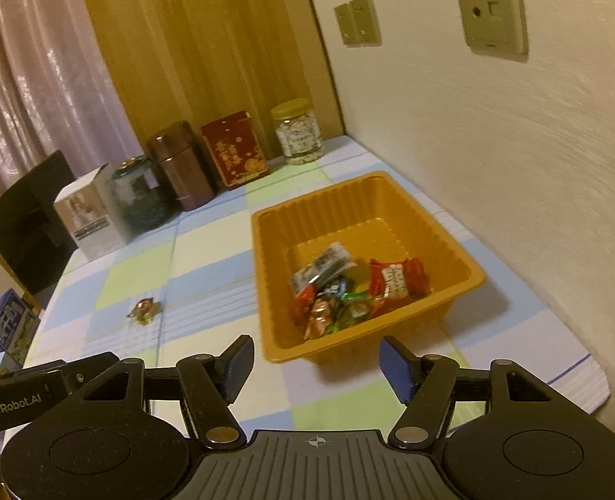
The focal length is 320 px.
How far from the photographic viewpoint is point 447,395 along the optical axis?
0.069 m

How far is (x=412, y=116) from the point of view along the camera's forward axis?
0.453m

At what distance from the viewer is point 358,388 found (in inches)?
11.37

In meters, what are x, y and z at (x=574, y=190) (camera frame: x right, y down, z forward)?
(0.231, -0.056, 0.207)

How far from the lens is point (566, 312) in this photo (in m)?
0.255

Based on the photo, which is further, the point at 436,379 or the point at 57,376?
the point at 57,376

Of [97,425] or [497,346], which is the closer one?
[97,425]

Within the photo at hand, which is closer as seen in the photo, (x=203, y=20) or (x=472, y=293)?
(x=472, y=293)

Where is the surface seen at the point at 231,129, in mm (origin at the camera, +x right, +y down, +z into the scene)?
(-167, -263, 658)

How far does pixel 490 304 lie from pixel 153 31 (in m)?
0.833

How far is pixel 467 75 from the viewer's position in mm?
288

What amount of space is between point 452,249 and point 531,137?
0.465 ft

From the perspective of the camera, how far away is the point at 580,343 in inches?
9.21

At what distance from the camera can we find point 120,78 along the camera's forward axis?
0.596m

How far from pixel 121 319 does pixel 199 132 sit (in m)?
0.474

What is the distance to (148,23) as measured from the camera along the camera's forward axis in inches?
21.38
